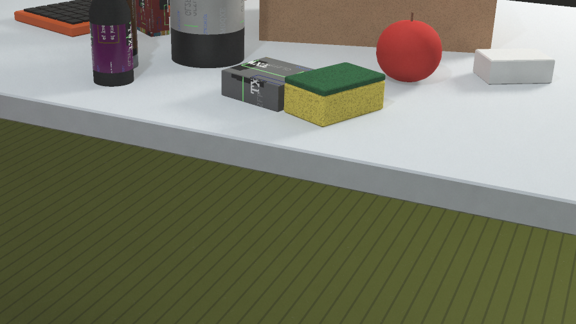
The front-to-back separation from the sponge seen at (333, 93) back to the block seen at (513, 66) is 0.141 m.
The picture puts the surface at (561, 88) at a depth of 0.888 m.
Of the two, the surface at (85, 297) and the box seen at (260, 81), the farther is the surface at (85, 297).
